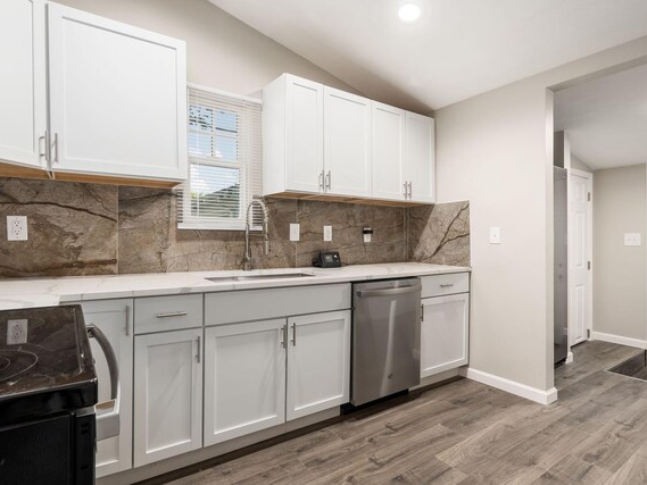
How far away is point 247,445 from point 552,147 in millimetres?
2757

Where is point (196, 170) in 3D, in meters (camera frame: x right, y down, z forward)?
(-0.84, -0.47, 2.43)

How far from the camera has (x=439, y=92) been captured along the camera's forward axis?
308 centimetres

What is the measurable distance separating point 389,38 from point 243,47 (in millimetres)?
1034

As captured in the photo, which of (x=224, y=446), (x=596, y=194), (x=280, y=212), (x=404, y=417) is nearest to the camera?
(x=224, y=446)

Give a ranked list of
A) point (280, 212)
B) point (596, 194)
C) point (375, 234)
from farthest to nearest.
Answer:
point (596, 194)
point (375, 234)
point (280, 212)

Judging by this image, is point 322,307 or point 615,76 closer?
point 322,307

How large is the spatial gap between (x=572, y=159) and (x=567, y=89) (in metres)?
1.54

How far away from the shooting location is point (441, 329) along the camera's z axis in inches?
114

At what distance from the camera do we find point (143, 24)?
2.26m

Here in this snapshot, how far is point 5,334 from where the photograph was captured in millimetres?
809

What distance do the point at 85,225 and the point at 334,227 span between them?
1.79m

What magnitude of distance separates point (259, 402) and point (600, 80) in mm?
3141

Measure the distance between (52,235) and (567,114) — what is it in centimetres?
391

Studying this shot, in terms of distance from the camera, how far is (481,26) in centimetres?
233

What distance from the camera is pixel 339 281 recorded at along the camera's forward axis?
2.25 metres

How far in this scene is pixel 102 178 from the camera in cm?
195

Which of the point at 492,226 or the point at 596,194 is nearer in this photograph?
the point at 492,226

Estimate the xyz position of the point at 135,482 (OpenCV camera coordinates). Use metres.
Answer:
(-0.88, 1.13, 1.72)

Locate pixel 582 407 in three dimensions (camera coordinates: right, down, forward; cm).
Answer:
(178, 113, 259)

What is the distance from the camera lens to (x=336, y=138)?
8.81 ft

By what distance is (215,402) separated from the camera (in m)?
1.84
